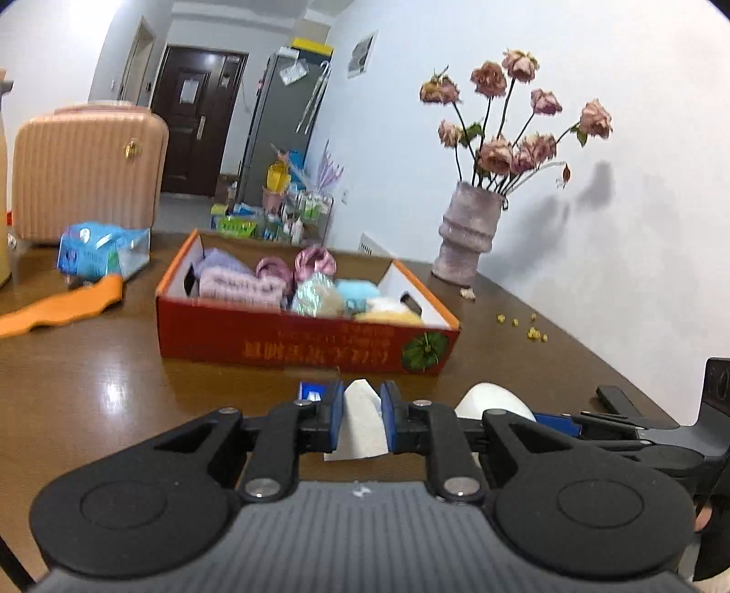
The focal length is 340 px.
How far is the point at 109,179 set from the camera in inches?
16.31

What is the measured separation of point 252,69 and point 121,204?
14.813 feet

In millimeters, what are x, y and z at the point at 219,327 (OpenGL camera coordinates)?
(-135, -22, -300)

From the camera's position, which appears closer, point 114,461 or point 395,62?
point 114,461

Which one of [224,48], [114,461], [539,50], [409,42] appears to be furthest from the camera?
[224,48]

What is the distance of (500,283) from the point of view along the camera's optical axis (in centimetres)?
94.8

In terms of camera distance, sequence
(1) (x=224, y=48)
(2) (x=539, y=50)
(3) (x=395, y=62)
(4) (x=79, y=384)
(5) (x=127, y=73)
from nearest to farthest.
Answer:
1. (4) (x=79, y=384)
2. (2) (x=539, y=50)
3. (3) (x=395, y=62)
4. (5) (x=127, y=73)
5. (1) (x=224, y=48)

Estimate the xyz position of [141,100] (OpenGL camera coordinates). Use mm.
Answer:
(-2746, 2517, -2968)

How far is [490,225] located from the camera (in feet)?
2.430

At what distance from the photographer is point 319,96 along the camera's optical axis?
8.835ft

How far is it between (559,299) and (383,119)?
1.392 metres

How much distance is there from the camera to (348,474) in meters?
0.247

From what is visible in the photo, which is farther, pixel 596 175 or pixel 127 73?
pixel 127 73

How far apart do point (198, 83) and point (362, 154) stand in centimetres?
340.2

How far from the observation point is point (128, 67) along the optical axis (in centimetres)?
221.0

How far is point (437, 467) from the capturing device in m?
0.067

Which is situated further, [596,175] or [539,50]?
[539,50]

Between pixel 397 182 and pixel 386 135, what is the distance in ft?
1.119

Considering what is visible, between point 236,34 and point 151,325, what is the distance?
16.030 feet

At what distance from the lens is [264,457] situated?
0.230ft

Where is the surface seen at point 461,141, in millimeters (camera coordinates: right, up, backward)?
(203, 340, -632)

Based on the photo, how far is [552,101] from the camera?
0.485 m

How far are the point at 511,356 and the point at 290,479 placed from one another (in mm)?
530
